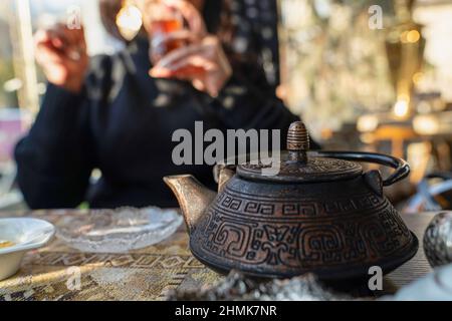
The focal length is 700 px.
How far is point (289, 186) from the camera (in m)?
0.51
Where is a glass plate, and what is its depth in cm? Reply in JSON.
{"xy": [119, 229], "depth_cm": 71.8}
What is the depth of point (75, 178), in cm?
106.0
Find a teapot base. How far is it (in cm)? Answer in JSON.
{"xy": [323, 273], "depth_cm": 48.0}
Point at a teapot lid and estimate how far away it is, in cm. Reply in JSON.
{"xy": [300, 164], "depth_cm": 52.8}
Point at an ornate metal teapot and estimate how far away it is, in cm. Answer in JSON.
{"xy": [298, 215], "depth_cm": 49.4}
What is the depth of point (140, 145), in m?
1.01
